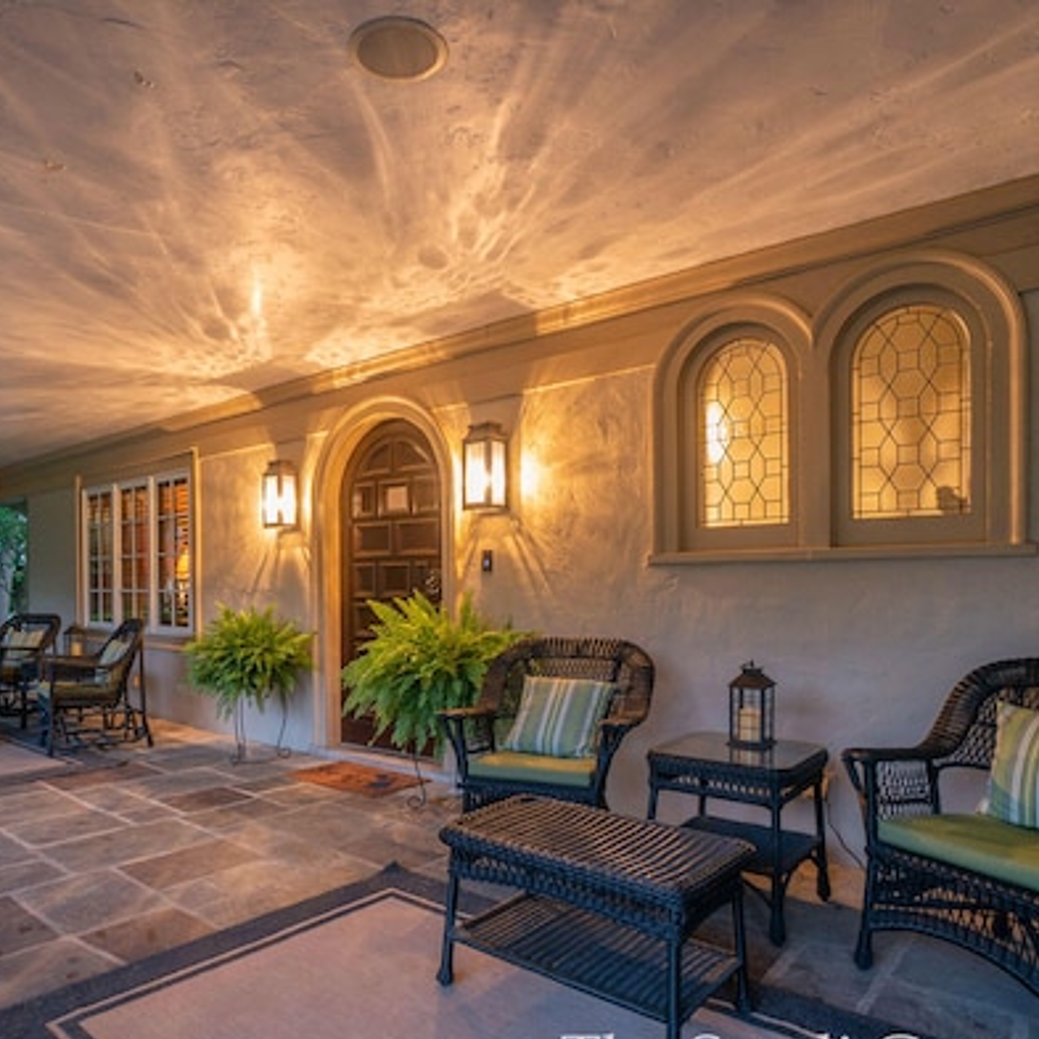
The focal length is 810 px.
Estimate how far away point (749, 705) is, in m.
3.268
